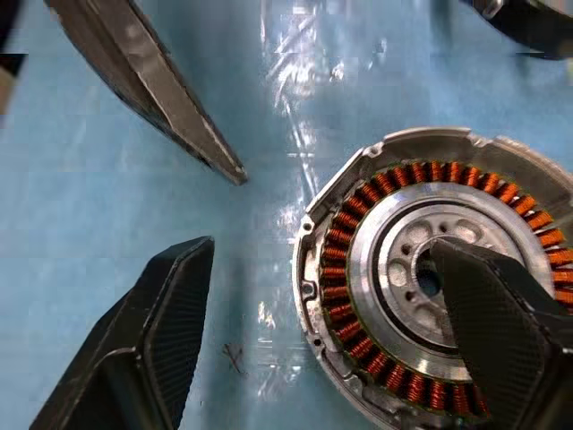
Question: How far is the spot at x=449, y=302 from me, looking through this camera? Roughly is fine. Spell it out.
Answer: ninety-four millimetres

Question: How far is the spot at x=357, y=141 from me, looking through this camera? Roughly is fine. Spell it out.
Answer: one hundred fifty-five millimetres

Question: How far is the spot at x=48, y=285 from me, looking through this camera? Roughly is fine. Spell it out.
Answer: one hundred forty-four millimetres

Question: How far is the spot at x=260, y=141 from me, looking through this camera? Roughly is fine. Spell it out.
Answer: one hundred fifty-eight millimetres

